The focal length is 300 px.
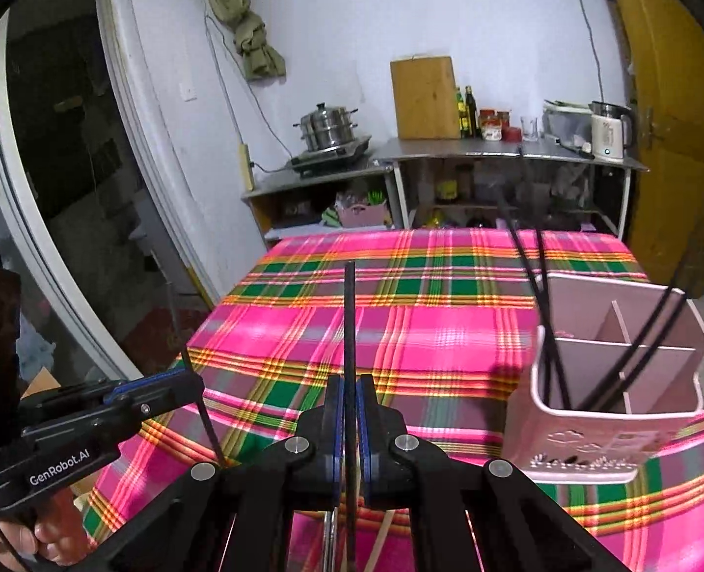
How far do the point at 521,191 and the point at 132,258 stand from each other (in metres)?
3.375

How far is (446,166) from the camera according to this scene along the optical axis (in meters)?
1.362

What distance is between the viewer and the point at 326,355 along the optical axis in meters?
0.362

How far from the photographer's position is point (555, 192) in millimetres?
1202

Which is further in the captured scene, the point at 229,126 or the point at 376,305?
the point at 229,126

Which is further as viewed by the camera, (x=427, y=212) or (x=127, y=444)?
(x=427, y=212)

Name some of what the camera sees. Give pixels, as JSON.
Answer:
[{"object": "holder", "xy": [593, 436]}]

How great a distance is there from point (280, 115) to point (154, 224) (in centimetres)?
105.1

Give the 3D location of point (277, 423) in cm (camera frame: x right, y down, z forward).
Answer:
(-8.1, 14.8, 29.6)

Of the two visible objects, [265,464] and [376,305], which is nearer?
[265,464]

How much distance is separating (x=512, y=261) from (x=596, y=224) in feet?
3.930

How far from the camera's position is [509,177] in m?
1.290

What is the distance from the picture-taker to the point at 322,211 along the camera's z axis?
1468 millimetres

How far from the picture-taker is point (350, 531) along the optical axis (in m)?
0.091

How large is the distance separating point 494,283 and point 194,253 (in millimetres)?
1280

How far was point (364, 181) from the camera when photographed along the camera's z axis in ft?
4.179

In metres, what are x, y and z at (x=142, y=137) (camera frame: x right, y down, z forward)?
(-0.868, -0.649, 0.931)

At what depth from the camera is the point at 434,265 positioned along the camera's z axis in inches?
18.80
